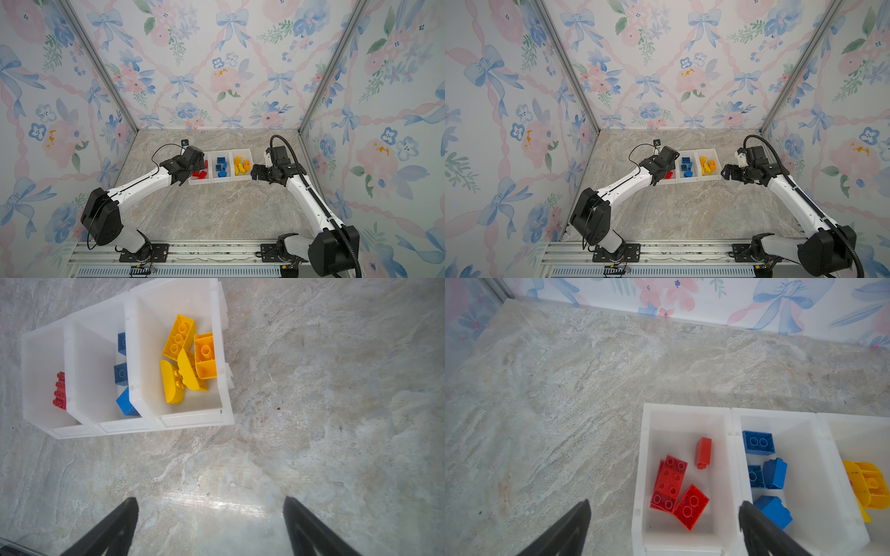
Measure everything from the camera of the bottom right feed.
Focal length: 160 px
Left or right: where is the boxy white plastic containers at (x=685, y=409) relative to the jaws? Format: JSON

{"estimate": "right"}

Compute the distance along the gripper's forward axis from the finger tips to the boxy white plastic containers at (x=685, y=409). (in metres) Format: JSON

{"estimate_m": 0.135}

